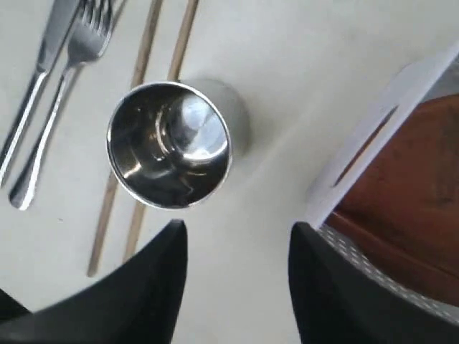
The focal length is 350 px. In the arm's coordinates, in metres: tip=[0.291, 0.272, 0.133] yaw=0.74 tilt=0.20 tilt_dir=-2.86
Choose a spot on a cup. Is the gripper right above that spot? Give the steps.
Cup: pixel (169, 142)
Spot straight below the gripper: (263, 154)
Offset right in the image ≈ -0.067 m
Offset up in the image ≈ 0.005 m
Image right, in the arm's axes = (cos(yaw), sin(yaw)) = (cos(0.74), sin(0.74)) = (0.738, 0.674)
Image up, in the arm's axes = (-sin(yaw), cos(yaw)) = (-0.674, 0.738)
Move = offset right × image right + offset up × image up = -0.067 × (0.738, 0.674) + 0.005 × (-0.674, 0.738) = (-0.053, -0.041) m
Goal = tip + move = (0.291, 0.272) + (-0.053, -0.041) = (0.238, 0.231) m
Distance to move = √((-0.053)² + (-0.041)²) = 0.067 m
Lined up (within 0.02 m)? 0.067 ≥ 0.02, so no
